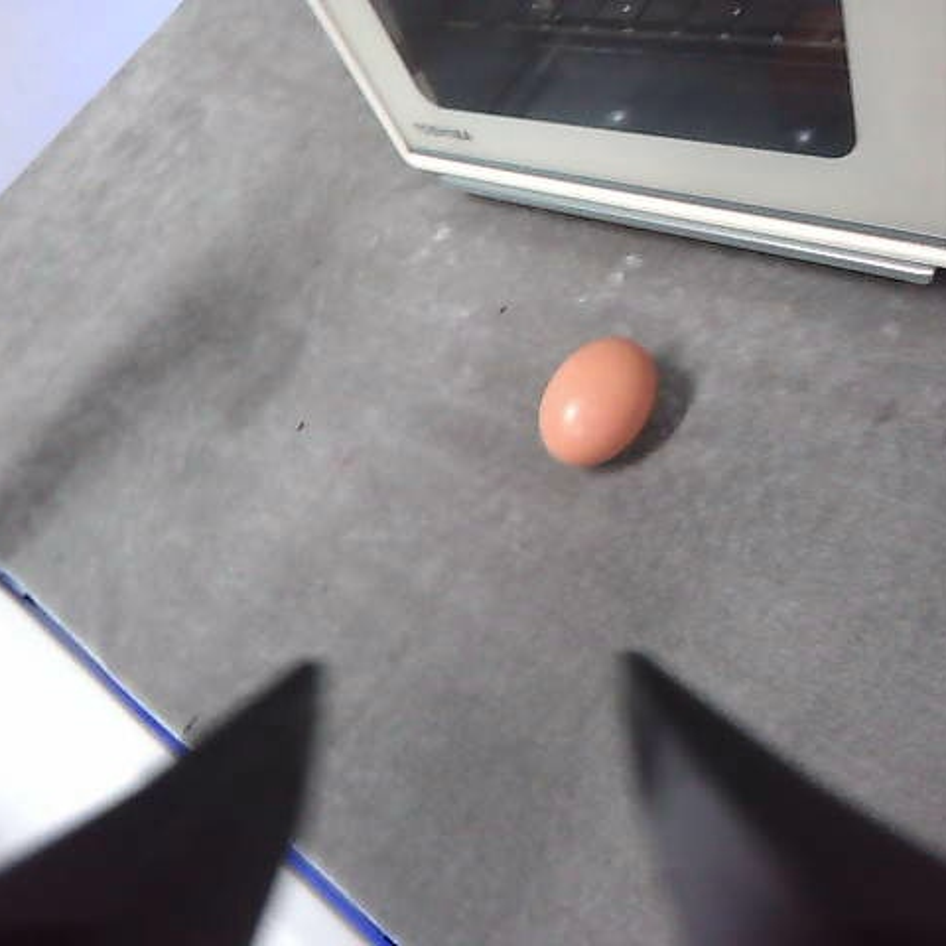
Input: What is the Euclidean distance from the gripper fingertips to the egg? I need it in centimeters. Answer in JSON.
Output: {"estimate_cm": 24.0}
